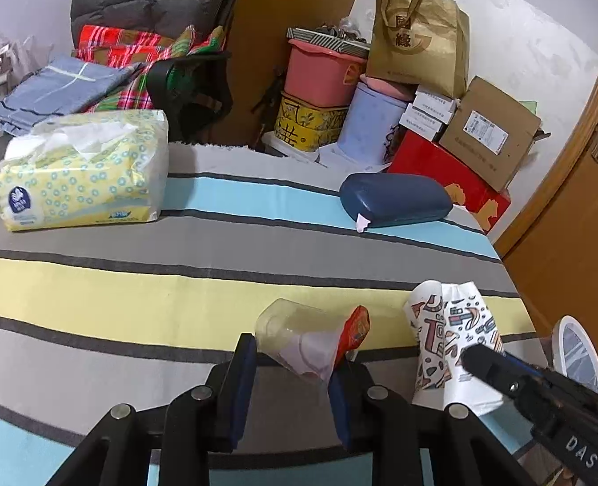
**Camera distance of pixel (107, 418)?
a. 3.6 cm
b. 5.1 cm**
b. 5.1 cm

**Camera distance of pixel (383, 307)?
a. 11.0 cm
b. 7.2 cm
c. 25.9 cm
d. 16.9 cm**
d. 16.9 cm

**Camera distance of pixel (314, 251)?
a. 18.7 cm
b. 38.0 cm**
a. 18.7 cm

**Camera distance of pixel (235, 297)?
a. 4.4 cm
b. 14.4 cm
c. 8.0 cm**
b. 14.4 cm

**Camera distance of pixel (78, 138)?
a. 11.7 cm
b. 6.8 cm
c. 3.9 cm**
a. 11.7 cm

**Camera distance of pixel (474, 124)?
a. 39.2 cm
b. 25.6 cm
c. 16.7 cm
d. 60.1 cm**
d. 60.1 cm

